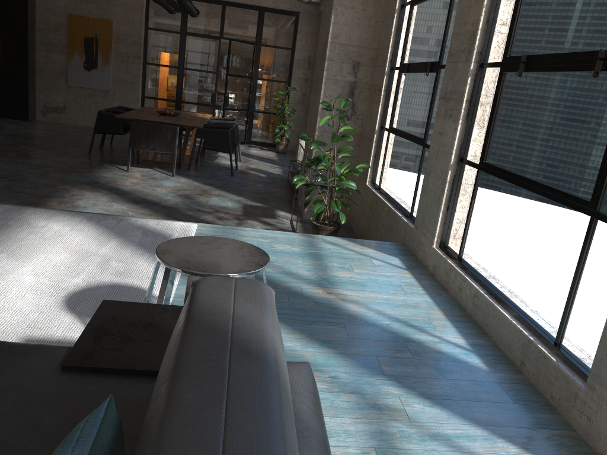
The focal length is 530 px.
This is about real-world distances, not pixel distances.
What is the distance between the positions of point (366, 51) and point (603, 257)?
178 inches

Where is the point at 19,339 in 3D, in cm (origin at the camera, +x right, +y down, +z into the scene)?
(-118, 46, 218)

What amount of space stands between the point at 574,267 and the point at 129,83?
447 inches

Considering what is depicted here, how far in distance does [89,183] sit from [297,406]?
622 cm

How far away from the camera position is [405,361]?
2444mm

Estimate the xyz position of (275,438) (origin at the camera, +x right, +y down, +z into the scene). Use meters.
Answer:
(-0.04, 0.31, 0.76)

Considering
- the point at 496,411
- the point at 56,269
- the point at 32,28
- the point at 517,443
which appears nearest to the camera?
the point at 517,443

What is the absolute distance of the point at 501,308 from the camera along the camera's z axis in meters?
2.79

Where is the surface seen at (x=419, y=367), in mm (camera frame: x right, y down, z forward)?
(534, 640, 2409)

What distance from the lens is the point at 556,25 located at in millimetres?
2632

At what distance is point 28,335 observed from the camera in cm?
222

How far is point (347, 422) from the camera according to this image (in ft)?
6.37

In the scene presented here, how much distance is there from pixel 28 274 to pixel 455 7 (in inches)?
136

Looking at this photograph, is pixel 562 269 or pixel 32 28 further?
pixel 32 28

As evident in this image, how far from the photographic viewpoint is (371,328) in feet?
8.97

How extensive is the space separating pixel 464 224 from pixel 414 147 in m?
1.34

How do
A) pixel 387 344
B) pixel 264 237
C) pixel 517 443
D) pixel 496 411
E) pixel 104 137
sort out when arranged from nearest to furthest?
pixel 517 443
pixel 496 411
pixel 387 344
pixel 264 237
pixel 104 137

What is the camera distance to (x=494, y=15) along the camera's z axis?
332 cm

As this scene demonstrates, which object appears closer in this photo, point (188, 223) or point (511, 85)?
point (511, 85)

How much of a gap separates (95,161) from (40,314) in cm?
637

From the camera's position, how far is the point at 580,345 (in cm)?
222

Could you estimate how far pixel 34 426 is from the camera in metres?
1.14

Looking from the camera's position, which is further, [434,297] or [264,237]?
[264,237]
